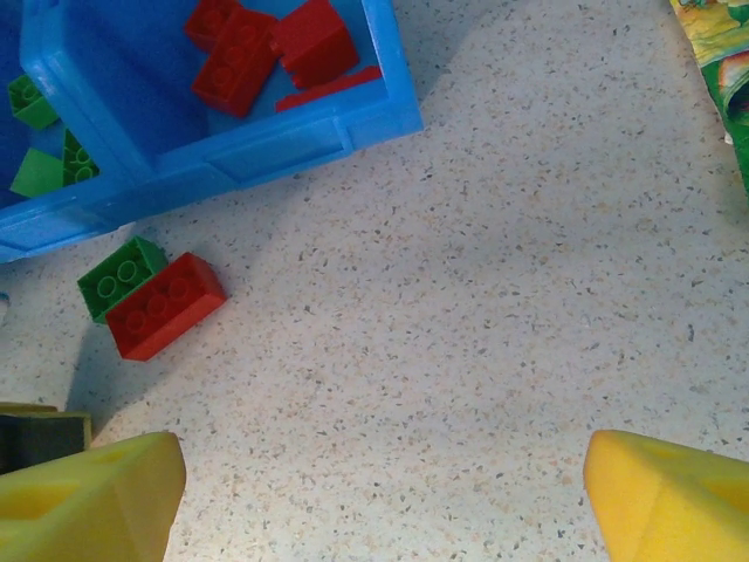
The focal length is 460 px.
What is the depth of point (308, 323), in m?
0.26
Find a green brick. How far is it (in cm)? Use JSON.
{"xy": [40, 172], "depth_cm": 29.8}
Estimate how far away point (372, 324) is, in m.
0.25
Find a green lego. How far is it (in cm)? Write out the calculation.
Position in the image: (138, 258)
Endpoints: (86, 305), (153, 244)
Size in the image = sqrt((153 - 86)^2 + (305 - 244)^2) = 91 px
Actual size: about 5.3 cm
Distance = focal length * actual size / size in the image = 460 * 5.3 / 91 = 26.8 cm
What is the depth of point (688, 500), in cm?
6.4
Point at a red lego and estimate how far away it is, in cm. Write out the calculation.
Position in the image: (176, 299)
Endpoints: (117, 344), (212, 272)
Size in the image = sqrt((212 - 117)^2 + (344 - 272)^2) = 119 px
Actual size: about 6.7 cm
Distance = focal length * actual size / size in the image = 460 * 6.7 / 119 = 25.9 cm
